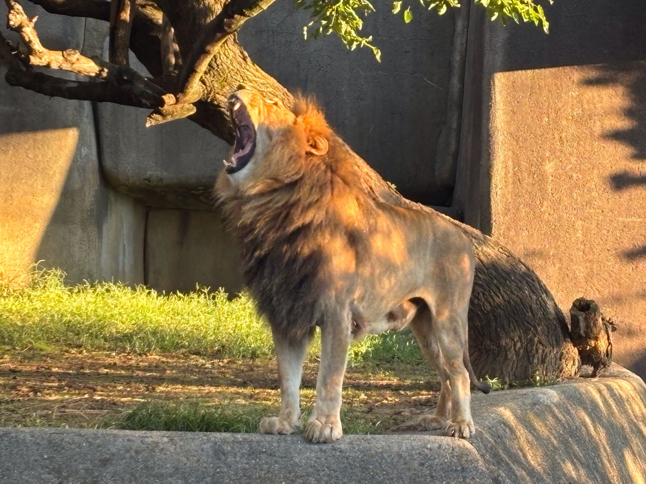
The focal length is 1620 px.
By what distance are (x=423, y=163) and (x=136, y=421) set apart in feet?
33.5

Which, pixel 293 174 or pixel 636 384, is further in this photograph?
pixel 636 384

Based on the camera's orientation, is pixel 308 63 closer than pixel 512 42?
No

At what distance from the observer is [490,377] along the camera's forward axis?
11117 millimetres

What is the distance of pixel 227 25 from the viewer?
862cm

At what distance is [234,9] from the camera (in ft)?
27.7

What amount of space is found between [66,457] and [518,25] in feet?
28.6

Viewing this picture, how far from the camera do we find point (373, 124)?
1769 centimetres

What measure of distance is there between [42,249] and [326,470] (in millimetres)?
11492

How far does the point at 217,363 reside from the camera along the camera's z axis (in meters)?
12.8

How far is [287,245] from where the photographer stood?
6883mm

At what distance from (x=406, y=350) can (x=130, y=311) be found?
2848 millimetres

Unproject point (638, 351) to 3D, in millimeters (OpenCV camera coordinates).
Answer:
(2724, 947, 14016)

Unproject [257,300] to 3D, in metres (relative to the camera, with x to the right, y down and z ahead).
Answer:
(-0.29, 0.26, 7.14)

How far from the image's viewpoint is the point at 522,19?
13.7m

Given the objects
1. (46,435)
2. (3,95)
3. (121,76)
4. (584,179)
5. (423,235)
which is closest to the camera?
(46,435)

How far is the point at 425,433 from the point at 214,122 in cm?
388

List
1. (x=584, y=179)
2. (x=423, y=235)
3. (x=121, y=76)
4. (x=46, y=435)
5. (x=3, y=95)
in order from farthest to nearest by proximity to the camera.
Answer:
(x=3, y=95)
(x=584, y=179)
(x=121, y=76)
(x=423, y=235)
(x=46, y=435)

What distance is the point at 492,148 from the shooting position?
13.9m

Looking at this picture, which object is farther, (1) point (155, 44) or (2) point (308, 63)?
(2) point (308, 63)

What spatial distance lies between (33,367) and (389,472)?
5.73 metres

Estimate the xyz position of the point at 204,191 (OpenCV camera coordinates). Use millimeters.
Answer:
(-1339, -573, 18406)

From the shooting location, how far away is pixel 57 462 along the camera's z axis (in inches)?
233
